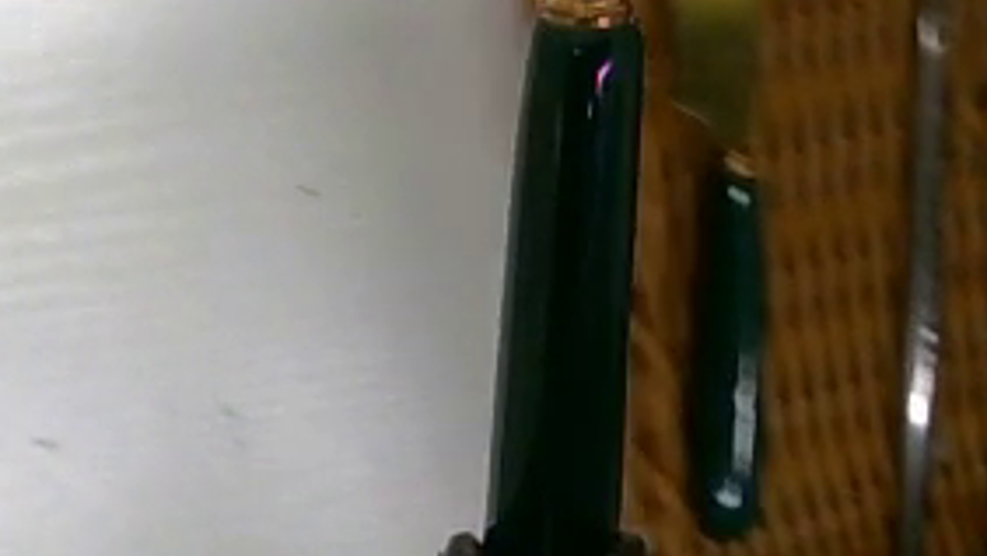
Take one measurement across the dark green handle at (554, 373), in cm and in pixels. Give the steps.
Actual size ≈ 1.2 cm
Endpoints: (498, 369), (623, 379)
Size in pixels = √((623 − 498)² + (379 − 369)²) = 125 px
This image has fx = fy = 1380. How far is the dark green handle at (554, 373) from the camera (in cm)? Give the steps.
Depth = focal length × actual size ÷ size in pixels = 1380 × 1.2 ÷ 125 = 13.2 cm
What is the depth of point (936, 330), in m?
0.302
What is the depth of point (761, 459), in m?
0.297
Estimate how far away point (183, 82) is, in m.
0.254
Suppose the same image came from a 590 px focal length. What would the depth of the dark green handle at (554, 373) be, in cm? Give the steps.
Depth = focal length × actual size ÷ size in pixels = 590 × 1.2 ÷ 125 = 5.7 cm
